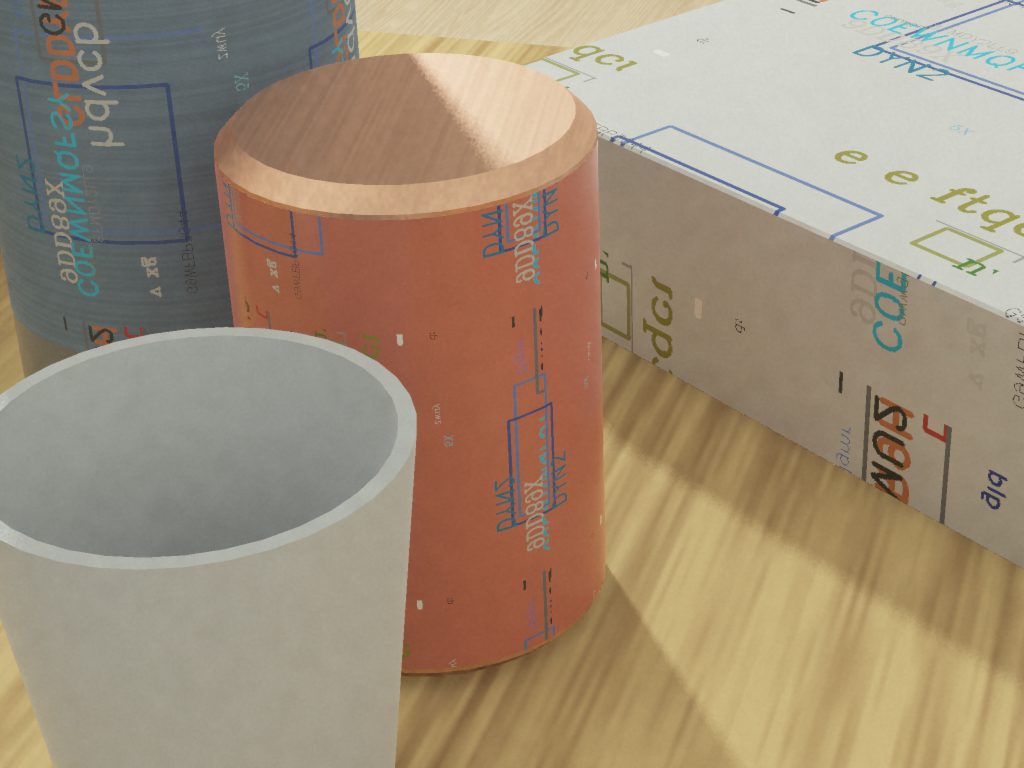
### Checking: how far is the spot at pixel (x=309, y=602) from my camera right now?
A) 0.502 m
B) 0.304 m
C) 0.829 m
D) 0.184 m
B

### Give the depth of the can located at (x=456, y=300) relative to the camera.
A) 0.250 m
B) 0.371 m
B

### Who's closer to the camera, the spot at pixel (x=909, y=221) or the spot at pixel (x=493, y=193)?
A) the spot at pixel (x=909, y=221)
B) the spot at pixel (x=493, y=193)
B

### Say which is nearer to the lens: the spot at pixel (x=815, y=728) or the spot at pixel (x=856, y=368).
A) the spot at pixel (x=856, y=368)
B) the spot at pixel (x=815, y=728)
B

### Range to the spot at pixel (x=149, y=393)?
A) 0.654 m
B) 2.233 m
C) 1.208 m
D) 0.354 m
D

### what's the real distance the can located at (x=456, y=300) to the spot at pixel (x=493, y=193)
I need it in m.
0.021 m

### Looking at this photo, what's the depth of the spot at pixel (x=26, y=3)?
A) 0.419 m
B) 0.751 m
A

